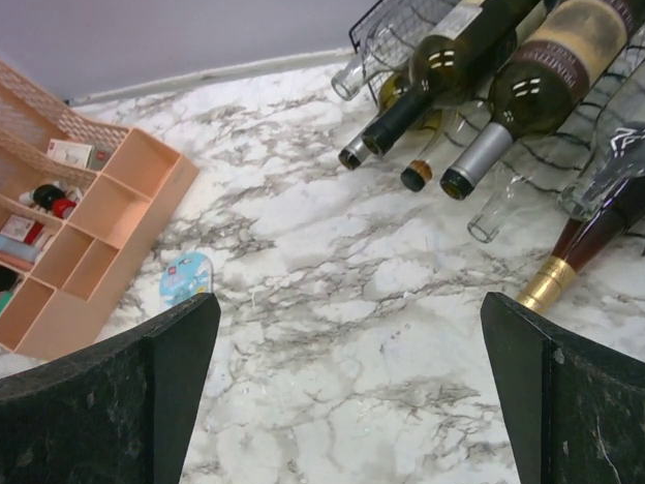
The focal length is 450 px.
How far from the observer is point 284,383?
0.50 metres

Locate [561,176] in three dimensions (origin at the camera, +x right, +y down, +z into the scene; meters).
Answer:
(0.274, -0.075, 0.487)

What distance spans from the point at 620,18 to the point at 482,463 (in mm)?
411

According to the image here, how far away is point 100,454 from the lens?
86 millimetres

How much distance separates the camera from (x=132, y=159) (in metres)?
0.68

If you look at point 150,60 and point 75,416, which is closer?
point 75,416

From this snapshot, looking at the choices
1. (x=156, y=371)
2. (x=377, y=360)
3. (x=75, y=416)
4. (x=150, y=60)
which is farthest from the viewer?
(x=150, y=60)

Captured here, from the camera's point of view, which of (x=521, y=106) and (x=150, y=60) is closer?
(x=521, y=106)

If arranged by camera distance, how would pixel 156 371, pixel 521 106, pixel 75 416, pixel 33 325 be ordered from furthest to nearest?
pixel 33 325, pixel 521 106, pixel 156 371, pixel 75 416

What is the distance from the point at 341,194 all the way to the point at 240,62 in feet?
1.24

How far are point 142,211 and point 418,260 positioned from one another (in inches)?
16.38

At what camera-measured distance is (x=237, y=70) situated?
0.81 metres

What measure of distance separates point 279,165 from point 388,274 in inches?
9.72

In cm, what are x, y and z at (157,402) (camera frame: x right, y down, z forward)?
(-3.8, 3.8, 10.8)

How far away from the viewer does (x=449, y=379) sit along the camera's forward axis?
17.23 inches

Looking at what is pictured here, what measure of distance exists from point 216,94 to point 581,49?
59.9cm

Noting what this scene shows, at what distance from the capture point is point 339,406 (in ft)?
1.53

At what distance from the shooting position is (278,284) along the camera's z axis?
0.56 meters

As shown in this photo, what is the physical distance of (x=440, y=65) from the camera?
409 mm

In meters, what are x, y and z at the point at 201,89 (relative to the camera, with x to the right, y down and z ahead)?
(-0.212, -0.269, 0.816)

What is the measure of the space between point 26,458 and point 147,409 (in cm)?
3.5

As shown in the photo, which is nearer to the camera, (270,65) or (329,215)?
(329,215)

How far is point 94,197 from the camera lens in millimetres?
649
